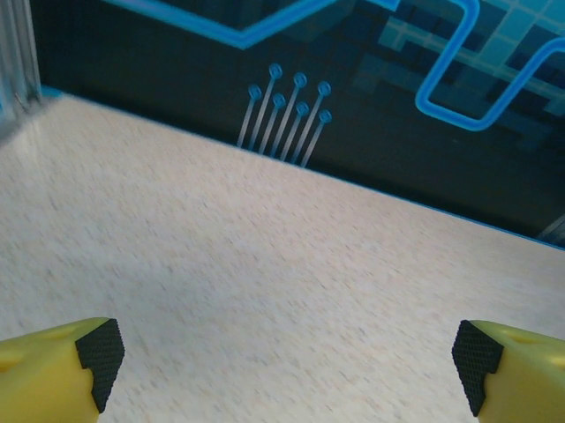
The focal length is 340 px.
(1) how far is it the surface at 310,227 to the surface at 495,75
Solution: Best guess: 13.3 inches.
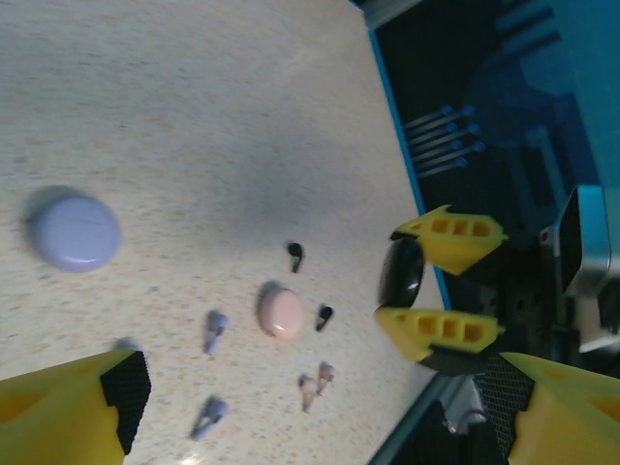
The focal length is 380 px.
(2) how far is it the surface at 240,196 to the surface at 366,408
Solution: Best guess: 11.6 inches.
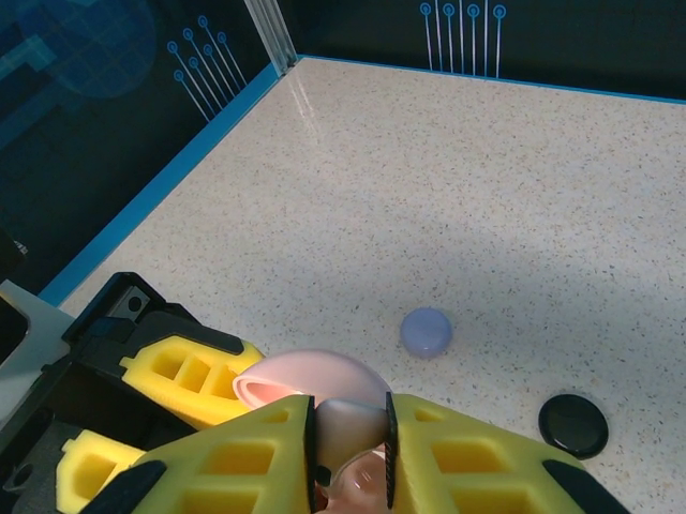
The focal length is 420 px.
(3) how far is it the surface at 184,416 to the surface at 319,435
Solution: Best guess: 2.7 inches.
